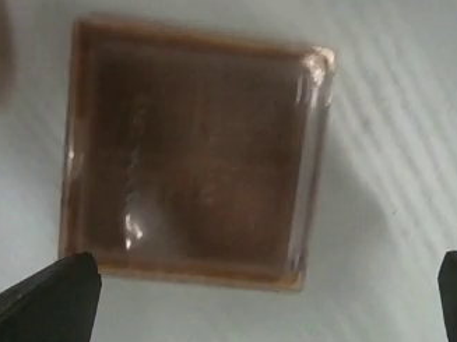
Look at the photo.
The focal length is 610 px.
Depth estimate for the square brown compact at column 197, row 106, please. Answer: 158 millimeters.
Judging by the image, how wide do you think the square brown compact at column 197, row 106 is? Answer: 67 millimeters.
